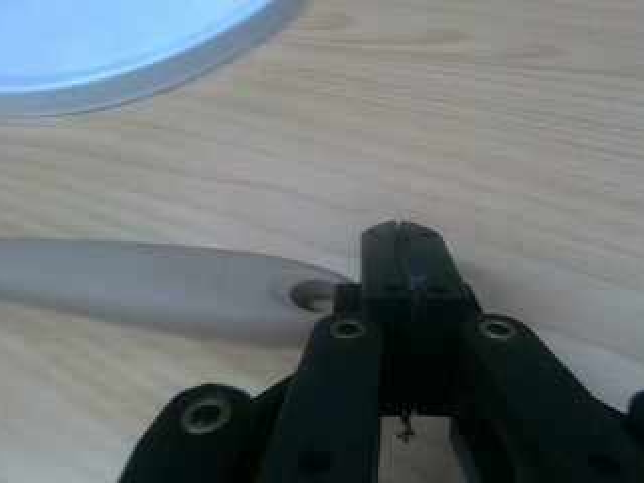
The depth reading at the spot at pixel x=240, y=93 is 17.5 cm.
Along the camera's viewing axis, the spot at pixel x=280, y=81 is 17.6 cm out.
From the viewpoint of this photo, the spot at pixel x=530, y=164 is 13.3 cm away.
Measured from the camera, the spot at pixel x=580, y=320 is 10.4 cm away.
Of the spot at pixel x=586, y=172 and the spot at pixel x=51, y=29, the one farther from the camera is the spot at pixel x=51, y=29.
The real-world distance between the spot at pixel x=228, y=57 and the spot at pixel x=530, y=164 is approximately 13.0 cm.
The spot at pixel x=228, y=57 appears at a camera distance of 18.8 cm.
